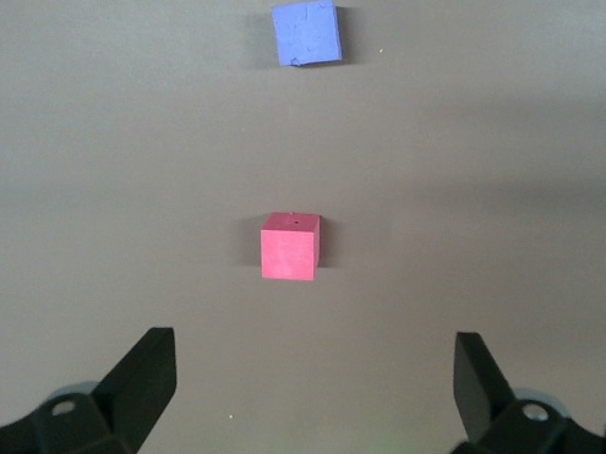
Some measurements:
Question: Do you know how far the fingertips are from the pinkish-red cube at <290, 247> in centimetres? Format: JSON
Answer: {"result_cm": 37.0}

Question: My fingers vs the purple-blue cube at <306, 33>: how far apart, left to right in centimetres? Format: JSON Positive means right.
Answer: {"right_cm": -2.9}

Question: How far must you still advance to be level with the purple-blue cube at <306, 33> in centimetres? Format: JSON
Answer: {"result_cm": 32.6}

